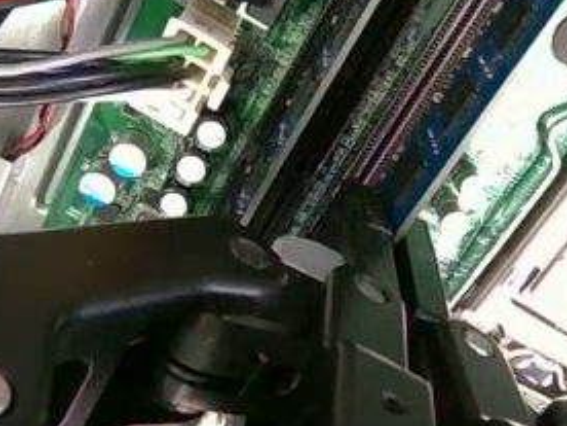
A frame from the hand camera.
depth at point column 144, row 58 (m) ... 0.138
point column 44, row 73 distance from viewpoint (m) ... 0.126
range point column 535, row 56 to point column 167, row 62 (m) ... 0.075
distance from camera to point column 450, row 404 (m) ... 0.114
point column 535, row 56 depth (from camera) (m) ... 0.166
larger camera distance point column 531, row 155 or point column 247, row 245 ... point column 531, row 155
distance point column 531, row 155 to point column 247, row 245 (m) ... 0.085
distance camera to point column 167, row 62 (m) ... 0.141
